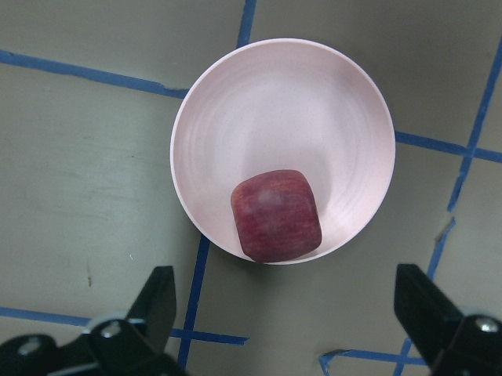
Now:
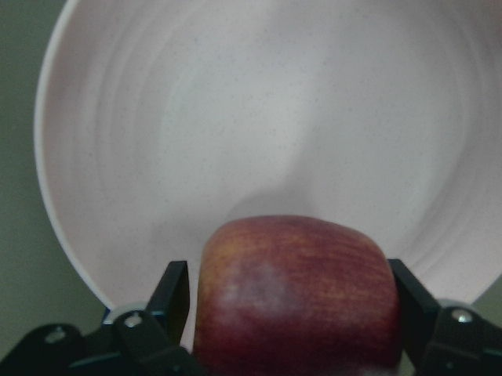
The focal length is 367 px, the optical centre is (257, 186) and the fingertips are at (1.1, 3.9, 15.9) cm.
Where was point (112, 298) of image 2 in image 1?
[200, 223]
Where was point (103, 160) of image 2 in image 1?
[192, 169]
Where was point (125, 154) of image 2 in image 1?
[201, 166]
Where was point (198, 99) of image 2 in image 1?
[229, 137]
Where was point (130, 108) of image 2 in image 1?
[201, 146]
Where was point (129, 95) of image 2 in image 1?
[200, 140]
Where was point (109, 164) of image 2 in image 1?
[195, 171]
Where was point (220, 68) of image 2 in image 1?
[237, 122]
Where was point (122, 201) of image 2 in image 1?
[202, 186]
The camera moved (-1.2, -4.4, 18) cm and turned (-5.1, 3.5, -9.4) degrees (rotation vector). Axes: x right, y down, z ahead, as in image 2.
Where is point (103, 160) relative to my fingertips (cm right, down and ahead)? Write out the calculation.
In image 1: (192, 169)
Lens distortion: small
Corrected for the turn = (192, 169) rotated by (5.1, -3.5, 9.4) degrees = (174, 123)
Disparity in x = 174 - 103 = 71 px
Pixels from centre = 174 - 257 = -83 px
Depth = (focal length × move right - pixels from centre × move ahead) / disparity = (367 × (-1.2) - (-83) × 18) / 71 = (-440.4 - (-1494)) / 71 = 1053.6 / 71 = 14.8 cm
Right of the camera = (x - centre x) × depth / focal length = (103 - 257) × 14.8 / 367 = -6.2 cm
Down from the camera = (y - centre y) × depth / focal length = (160 - 186) × 14.8 / 367 = -1.0 cm
Offset = (right, down, depth) - fingertips = (-6.2, -1.0, 14.8) - (1.1, 3.9, 15.9) = (-7.3, -4.9, -1.1) cm
Would the fingertips close on that exact spot? no
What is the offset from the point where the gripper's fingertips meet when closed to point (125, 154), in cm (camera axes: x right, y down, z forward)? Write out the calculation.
In image 1: (201, 166)
Lens distortion: small
Corrected for the turn = (201, 166) rotated by (5.1, -3.5, 9.4) degrees = (184, 122)
Disparity in x = 184 - 125 = 59 px
Pixels from centre = 184 - 257 = -73 px
Depth = (focal length × move right - pixels from centre × move ahead) / disparity = (367 × (-1.2) - (-73) × 18) / 59 = (-440.4 - (-1314)) / 59 = 873.6 / 59 = 14.8 cm
Right of the camera = (x - centre x) × depth / focal length = (125 - 257) × 14.8 / 367 = -5.3 cm
Down from the camera = (y - centre y) × depth / focal length = (154 - 186) × 14.8 / 367 = -1.3 cm
Offset = (right, down, depth) - fingertips = (-5.3, -1.3, 14.8) - (1.1, 3.9, 15.9) = (-6.4, -5.2, -1.1) cm
Would the fingertips close on that exact spot? no
